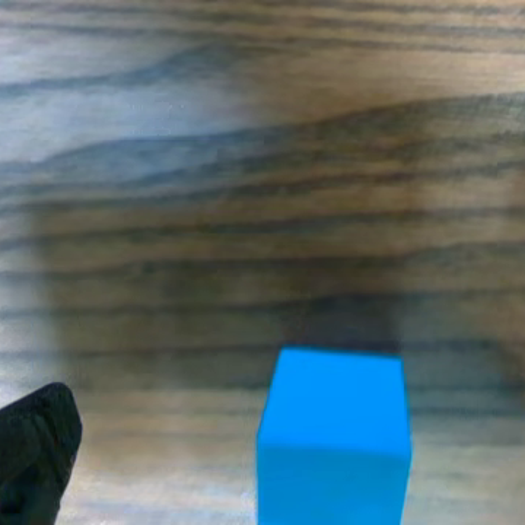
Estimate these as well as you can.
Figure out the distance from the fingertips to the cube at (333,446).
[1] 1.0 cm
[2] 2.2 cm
2
